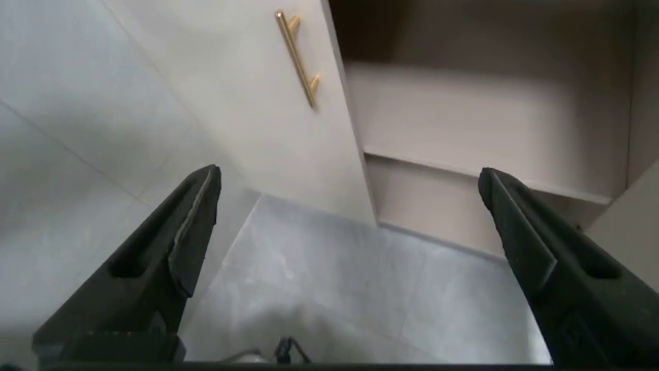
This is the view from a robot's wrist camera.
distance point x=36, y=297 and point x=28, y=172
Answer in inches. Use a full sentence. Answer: The distance separating point x=36, y=297 and point x=28, y=172 is roughly 8.9 inches.
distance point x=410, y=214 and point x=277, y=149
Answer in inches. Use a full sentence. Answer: The distance separating point x=410, y=214 and point x=277, y=149 is roughly 14.7 inches.
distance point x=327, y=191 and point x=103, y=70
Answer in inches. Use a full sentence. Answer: The distance separating point x=327, y=191 and point x=103, y=70 is roughly 18.1 inches.
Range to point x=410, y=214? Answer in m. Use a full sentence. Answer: Point x=410, y=214 has a depth from the camera of 0.830 metres.
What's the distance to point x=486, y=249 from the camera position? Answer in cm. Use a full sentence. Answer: Point x=486, y=249 is at a depth of 74.2 centimetres.
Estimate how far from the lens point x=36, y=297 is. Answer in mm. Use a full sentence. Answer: The distance between the lens and point x=36, y=297 is 579 millimetres.
